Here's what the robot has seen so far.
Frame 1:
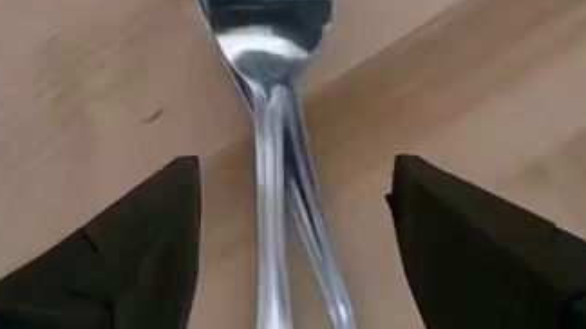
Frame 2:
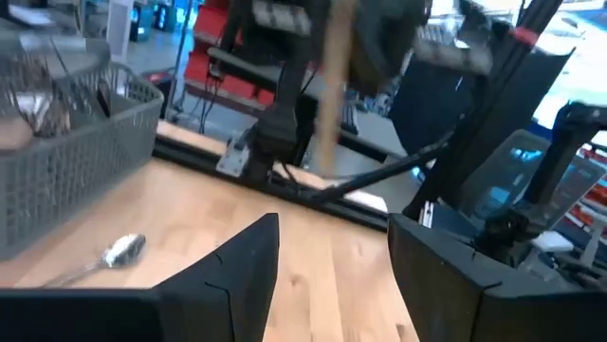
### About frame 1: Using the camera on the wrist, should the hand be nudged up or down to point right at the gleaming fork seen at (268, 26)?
Up

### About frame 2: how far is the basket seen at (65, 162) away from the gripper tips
~0.387 m

